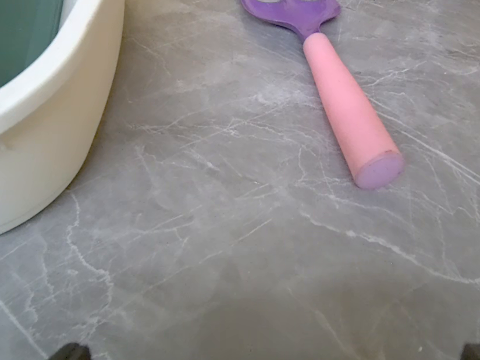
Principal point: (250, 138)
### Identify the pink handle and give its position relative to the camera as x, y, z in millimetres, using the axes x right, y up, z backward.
(52, -6, -191)

